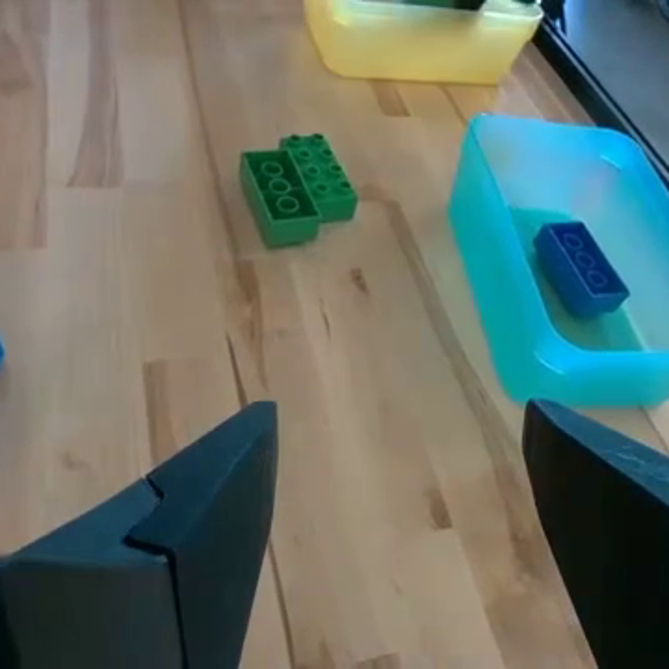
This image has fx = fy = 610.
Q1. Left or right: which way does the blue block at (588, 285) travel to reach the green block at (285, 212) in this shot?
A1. Left.

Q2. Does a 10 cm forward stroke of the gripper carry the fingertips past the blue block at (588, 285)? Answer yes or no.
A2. No.

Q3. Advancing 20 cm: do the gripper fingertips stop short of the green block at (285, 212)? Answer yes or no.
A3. Yes.

